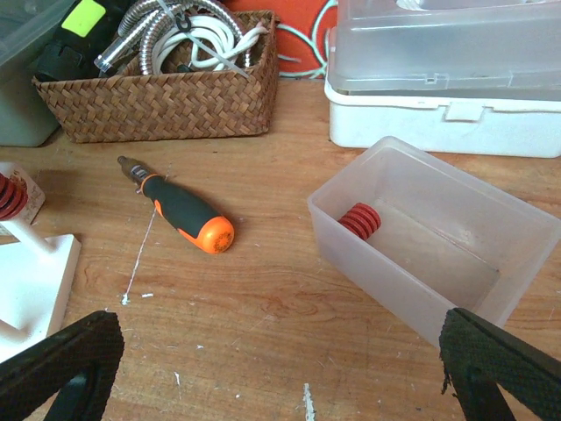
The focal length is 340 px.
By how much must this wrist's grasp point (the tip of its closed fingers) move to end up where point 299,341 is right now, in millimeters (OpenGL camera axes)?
(16, -68, -163)

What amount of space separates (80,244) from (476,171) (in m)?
0.413

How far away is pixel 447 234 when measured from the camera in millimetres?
304

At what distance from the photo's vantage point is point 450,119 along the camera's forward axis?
1.110ft

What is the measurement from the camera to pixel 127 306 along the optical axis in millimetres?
286

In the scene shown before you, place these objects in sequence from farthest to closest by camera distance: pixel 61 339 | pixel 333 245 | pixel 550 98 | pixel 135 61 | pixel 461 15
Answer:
pixel 135 61 > pixel 550 98 > pixel 461 15 > pixel 333 245 > pixel 61 339

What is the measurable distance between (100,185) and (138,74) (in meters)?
0.134

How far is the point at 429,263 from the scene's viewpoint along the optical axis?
0.294m

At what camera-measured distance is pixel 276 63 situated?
1.490 ft

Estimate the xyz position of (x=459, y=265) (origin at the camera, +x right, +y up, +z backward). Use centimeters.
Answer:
(15.6, -4.9, -29.0)

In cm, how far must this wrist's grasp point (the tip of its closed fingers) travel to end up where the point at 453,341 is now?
4.6

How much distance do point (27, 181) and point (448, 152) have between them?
0.449m

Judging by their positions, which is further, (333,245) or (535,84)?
(535,84)

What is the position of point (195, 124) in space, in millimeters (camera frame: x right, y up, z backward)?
(-95, 97, -393)

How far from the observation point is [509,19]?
0.280 m

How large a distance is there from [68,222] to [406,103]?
36.2 centimetres

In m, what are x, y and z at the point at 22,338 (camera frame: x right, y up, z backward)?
(-0.195, -0.100, -0.258)

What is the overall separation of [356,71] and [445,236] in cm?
17.4

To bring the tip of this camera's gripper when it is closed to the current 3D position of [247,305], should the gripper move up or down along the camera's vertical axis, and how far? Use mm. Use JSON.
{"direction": "down", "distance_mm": 47}

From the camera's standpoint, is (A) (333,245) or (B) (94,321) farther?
(A) (333,245)

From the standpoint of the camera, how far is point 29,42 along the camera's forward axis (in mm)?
380

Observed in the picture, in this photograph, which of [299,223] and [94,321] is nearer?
[94,321]

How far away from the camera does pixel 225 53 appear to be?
1.201 feet

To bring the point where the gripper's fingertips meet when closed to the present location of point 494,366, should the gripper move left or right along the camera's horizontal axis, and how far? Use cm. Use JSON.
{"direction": "right", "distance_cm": 4.5}

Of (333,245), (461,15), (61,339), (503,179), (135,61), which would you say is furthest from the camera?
(135,61)

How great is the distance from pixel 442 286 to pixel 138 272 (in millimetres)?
263

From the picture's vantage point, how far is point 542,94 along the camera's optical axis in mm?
309
